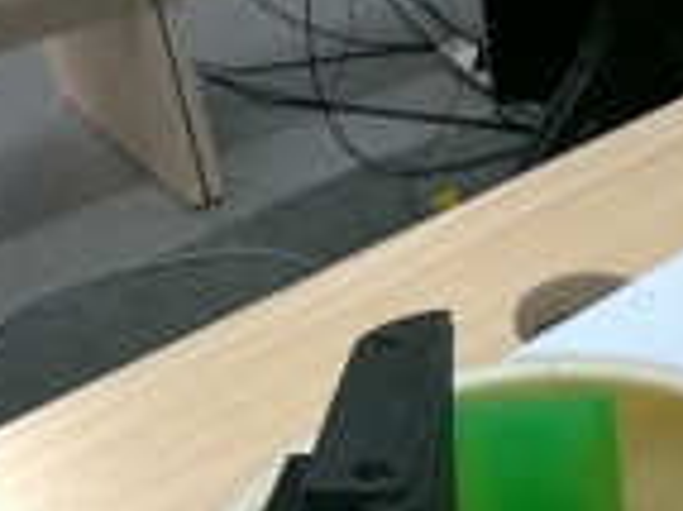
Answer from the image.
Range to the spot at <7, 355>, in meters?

Roughly 1.51 m.

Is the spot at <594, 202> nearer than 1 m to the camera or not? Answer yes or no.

Yes.

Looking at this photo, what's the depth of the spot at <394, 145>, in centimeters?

Roughly 183 cm.

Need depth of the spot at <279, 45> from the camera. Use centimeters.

Roughly 209 cm.

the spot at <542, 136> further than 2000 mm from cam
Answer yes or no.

No.

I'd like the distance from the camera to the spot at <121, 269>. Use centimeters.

Roughly 165 cm.

